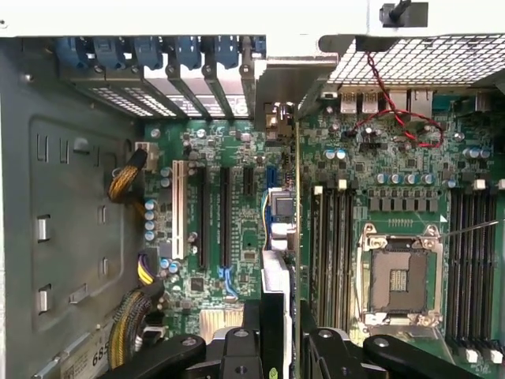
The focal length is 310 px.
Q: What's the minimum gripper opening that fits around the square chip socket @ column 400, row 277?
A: 0.049 m
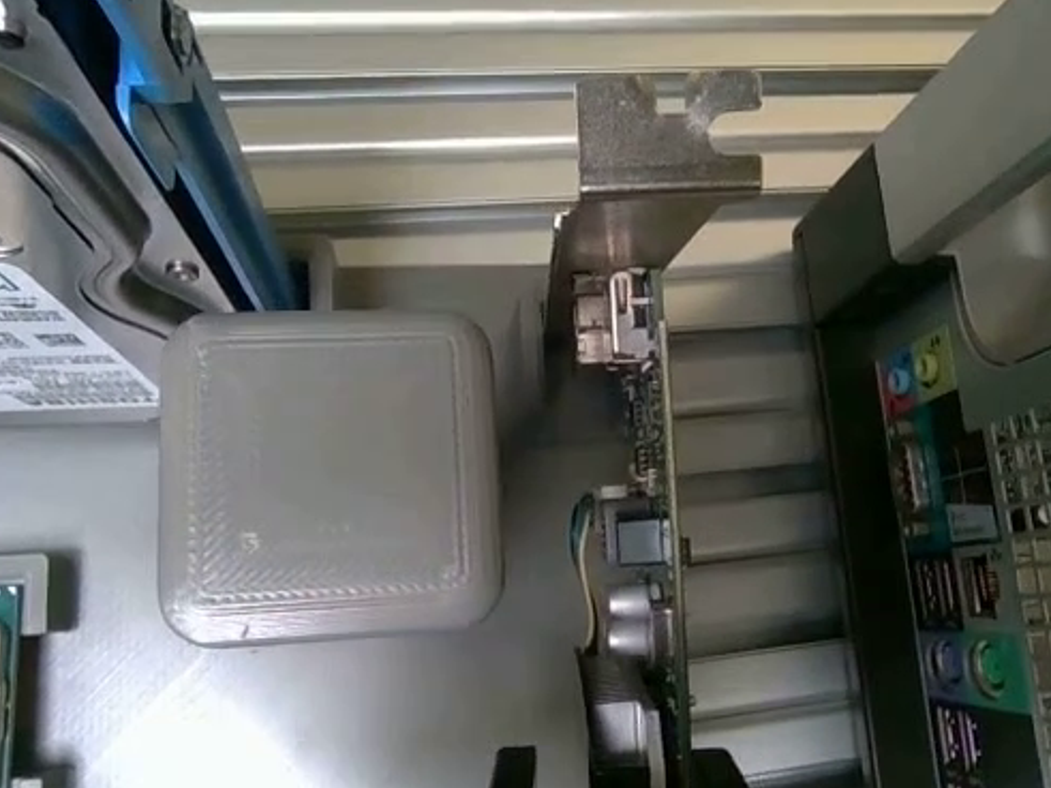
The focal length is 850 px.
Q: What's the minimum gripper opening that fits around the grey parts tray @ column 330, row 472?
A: 0.028 m
